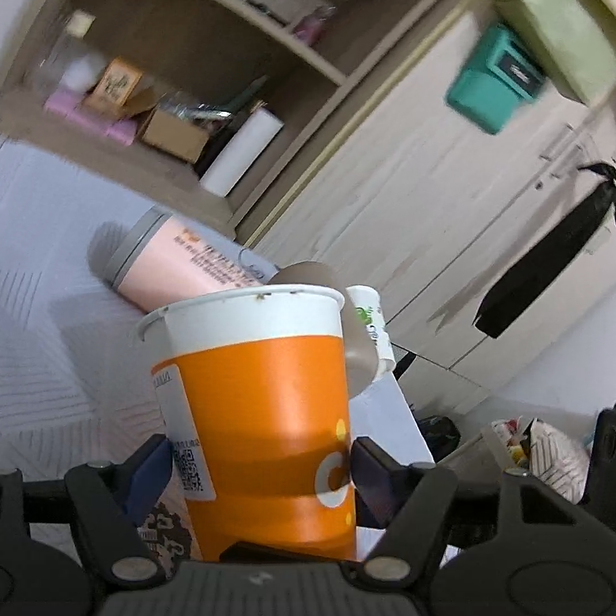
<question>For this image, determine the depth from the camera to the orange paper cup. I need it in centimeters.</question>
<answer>~12.5 cm</answer>
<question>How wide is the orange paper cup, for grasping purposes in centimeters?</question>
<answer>~6.0 cm</answer>
